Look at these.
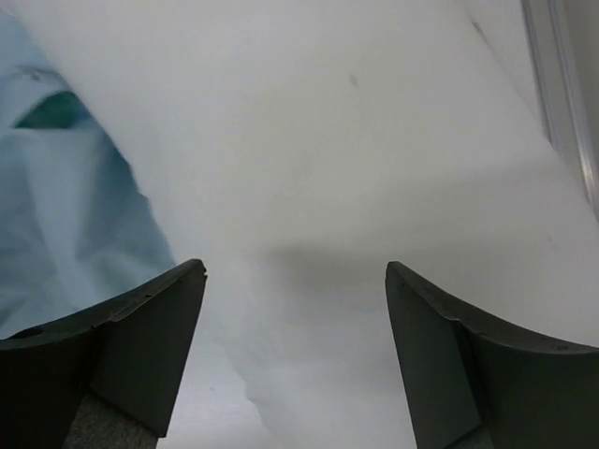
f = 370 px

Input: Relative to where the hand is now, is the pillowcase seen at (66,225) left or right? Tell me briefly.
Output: Left for the pillowcase seen at (66,225).
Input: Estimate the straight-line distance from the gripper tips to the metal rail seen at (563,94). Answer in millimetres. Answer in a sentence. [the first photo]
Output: It's 434 mm.
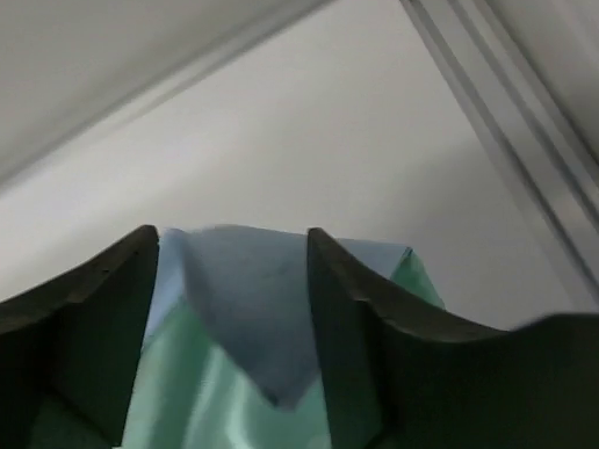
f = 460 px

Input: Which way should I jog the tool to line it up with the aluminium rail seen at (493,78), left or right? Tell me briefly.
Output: right
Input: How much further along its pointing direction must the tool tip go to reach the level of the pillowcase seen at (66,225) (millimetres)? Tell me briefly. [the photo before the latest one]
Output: The pillowcase seen at (66,225): 159 mm.
